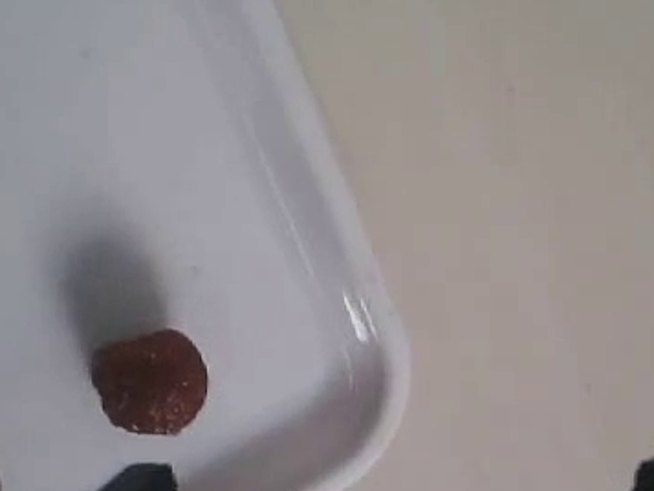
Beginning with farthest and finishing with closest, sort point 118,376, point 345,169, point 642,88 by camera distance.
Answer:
point 642,88 → point 345,169 → point 118,376

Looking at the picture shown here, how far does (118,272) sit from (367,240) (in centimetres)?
6.3

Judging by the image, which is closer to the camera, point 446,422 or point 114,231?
point 114,231

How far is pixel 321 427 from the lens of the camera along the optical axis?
0.768ft

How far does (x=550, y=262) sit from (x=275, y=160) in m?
0.087

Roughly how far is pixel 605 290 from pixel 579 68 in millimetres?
65

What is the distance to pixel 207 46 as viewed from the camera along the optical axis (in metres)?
0.215

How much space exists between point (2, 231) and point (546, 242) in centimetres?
14.2

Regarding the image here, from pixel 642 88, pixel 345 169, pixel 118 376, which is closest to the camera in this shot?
pixel 118 376

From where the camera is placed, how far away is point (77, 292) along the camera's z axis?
8.25 inches

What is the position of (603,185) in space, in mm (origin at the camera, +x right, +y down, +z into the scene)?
(81, -18, 260)

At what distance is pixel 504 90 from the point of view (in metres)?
0.246

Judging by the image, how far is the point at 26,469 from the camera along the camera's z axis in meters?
0.210

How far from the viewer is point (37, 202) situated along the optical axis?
0.205m

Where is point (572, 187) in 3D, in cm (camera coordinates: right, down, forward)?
(7.1, -1.7, 25.6)

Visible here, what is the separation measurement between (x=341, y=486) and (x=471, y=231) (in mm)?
77

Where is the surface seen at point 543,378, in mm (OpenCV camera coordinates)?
(63, 39, 258)

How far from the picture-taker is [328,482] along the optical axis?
9.26 inches

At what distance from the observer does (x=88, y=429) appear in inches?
8.41

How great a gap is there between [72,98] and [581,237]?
14.4cm

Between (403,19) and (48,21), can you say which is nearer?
(48,21)

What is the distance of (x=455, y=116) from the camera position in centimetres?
24.1

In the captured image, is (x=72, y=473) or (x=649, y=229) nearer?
(x=72, y=473)
